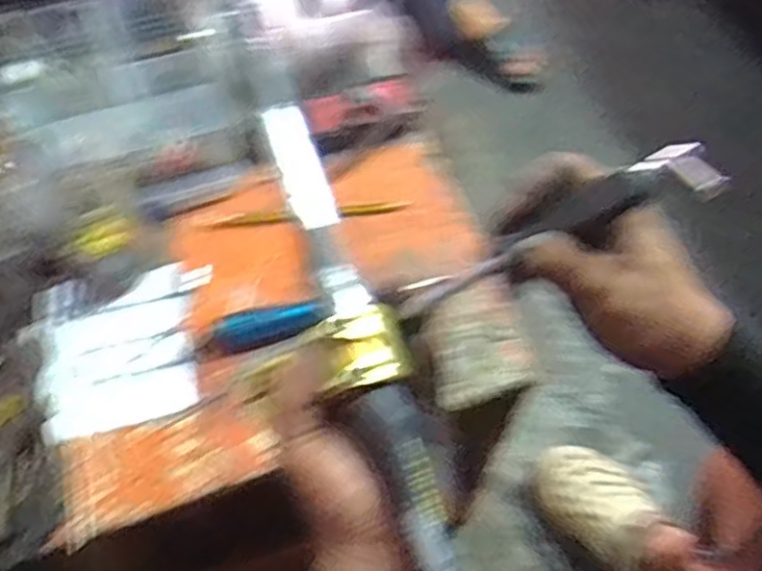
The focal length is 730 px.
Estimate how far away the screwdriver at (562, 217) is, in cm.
40.3
